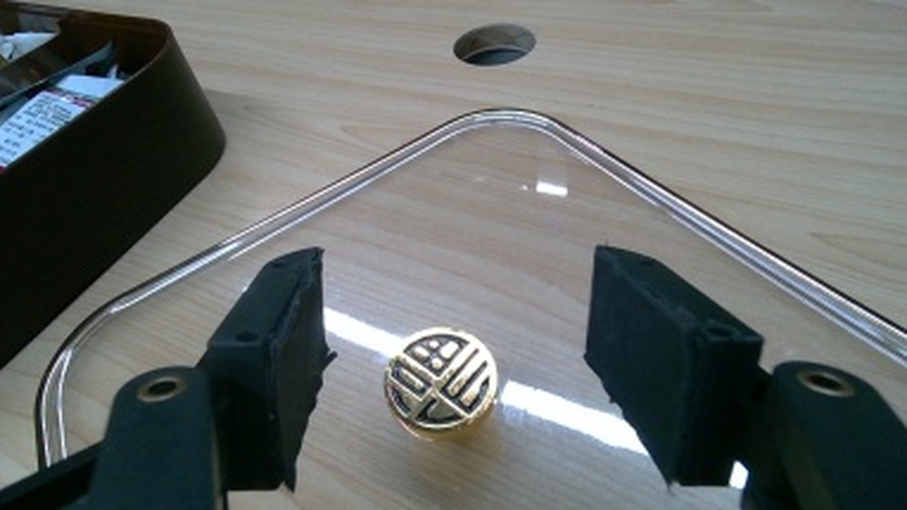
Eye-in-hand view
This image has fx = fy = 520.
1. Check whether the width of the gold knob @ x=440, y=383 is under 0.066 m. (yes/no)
yes
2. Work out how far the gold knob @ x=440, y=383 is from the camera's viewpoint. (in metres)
About 0.147 m from the camera.
